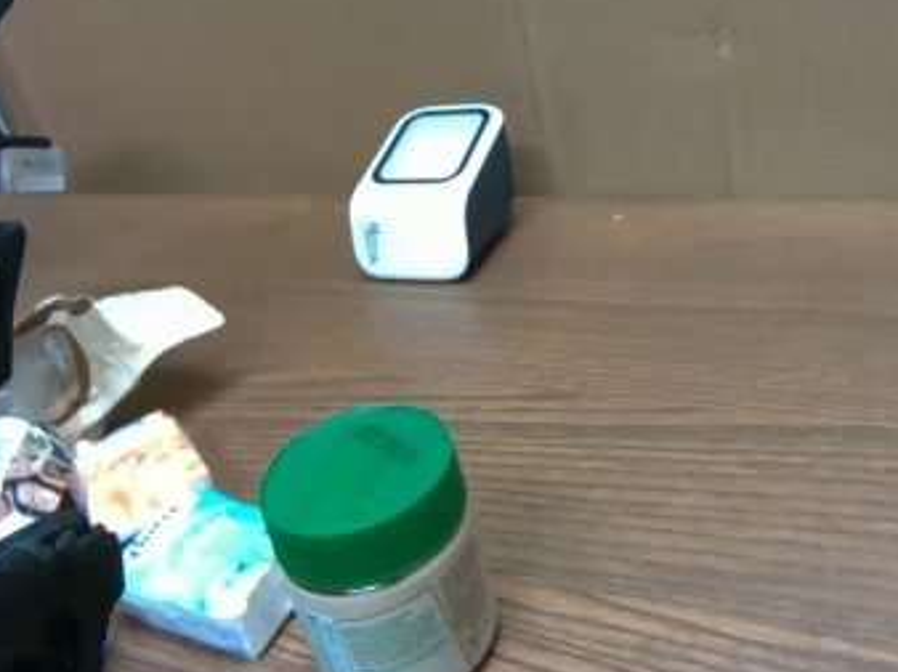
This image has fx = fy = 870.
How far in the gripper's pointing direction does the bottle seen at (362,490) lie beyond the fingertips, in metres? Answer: 0.145m
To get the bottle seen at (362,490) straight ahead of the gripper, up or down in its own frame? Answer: down
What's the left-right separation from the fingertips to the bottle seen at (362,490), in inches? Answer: 2.5in to the left
